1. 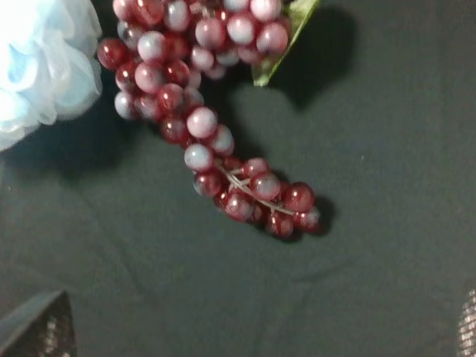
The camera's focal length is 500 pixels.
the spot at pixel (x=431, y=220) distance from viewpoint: 34 cm
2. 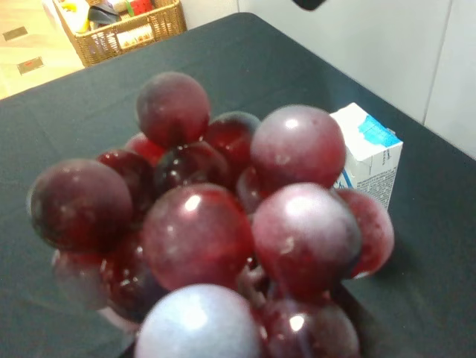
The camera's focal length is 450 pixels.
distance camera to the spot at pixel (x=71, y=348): 36 cm
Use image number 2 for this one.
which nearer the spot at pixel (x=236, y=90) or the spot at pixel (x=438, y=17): the spot at pixel (x=438, y=17)
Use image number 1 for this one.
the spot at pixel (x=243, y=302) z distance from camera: 35 cm
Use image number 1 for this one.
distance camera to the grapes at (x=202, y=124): 32 cm
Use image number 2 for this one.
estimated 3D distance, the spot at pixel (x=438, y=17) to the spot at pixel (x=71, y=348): 43 cm
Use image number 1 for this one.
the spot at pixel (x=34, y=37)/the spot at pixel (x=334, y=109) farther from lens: the spot at pixel (x=334, y=109)
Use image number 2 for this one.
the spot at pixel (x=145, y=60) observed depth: 63 cm
